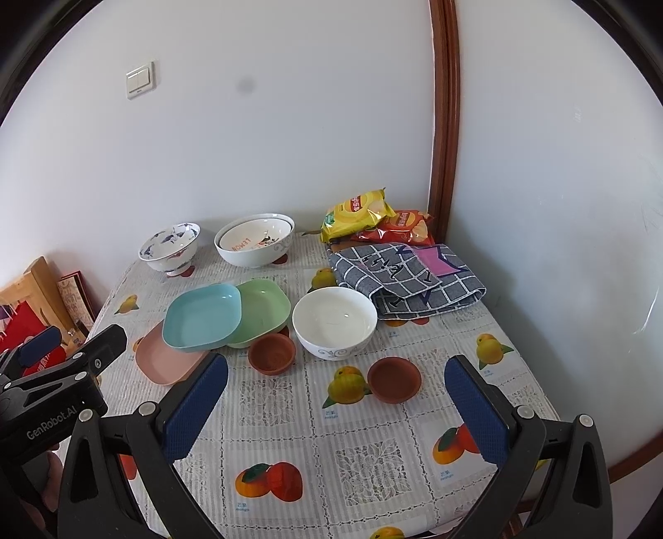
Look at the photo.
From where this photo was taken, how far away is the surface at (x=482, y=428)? 70 mm.
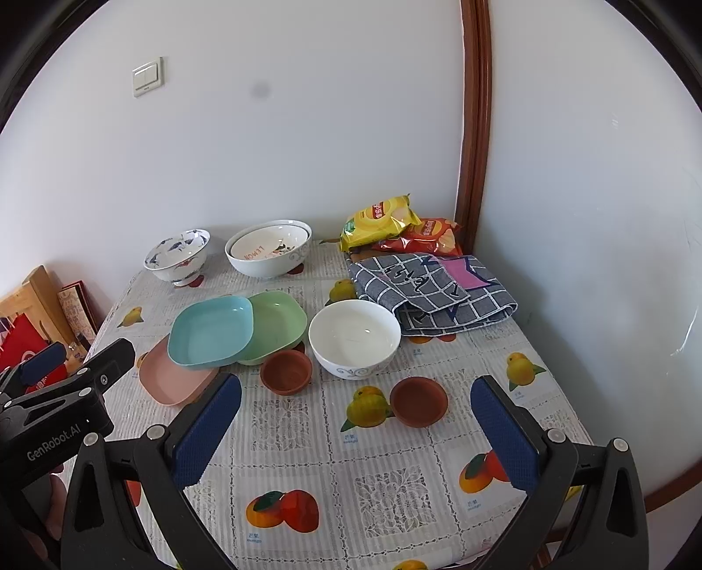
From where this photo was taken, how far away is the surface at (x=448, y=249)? 540 mm.
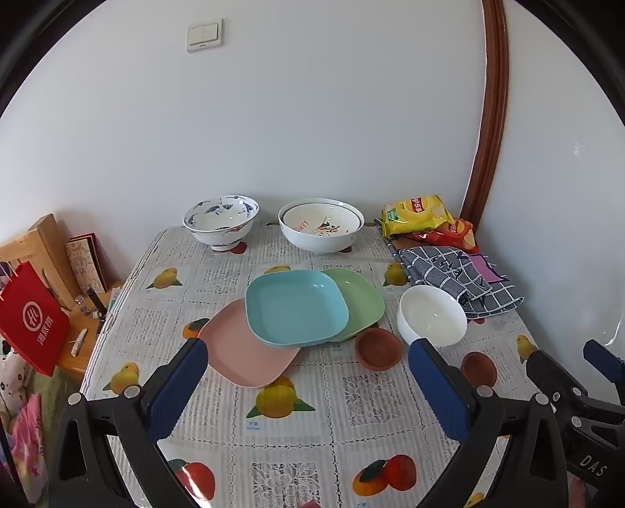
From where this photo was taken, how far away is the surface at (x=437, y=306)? 370 mm.
